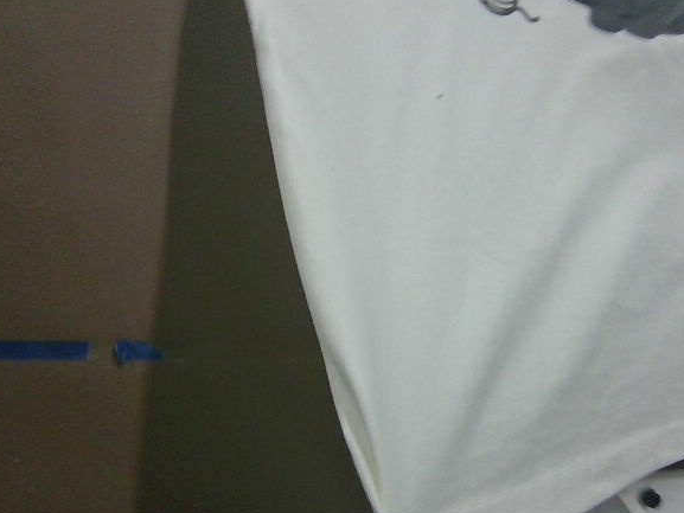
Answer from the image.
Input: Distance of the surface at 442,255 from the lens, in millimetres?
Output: 272
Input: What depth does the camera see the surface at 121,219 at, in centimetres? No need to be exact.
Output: 29
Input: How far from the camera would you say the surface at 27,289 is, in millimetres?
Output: 284
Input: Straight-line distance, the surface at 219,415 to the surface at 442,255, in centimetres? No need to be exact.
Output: 15
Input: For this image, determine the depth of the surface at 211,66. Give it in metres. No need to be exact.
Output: 0.30
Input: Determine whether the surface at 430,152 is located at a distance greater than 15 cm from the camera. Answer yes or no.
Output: yes
